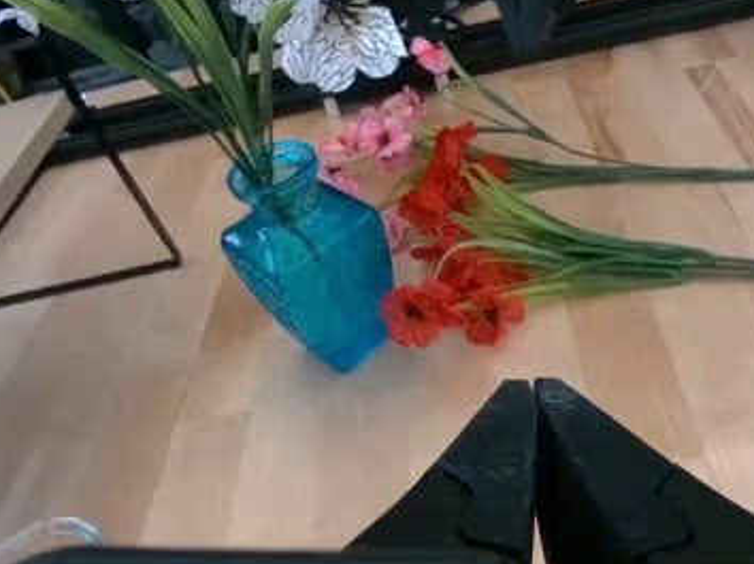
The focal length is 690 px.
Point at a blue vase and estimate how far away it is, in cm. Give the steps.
Position in the image: (307, 252)
Edge pixels: (231, 170), (385, 324)
Apparent size = sqrt((385 - 231)^2 + (324 - 170)^2) = 218 px
Actual size ≈ 11.8 cm
Distance from the camera = focal length * actual size / apparent size = 690 * 11.8 / 218 = 37.3 cm
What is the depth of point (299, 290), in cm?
35.0
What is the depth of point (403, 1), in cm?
67.4
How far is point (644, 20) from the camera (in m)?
0.635
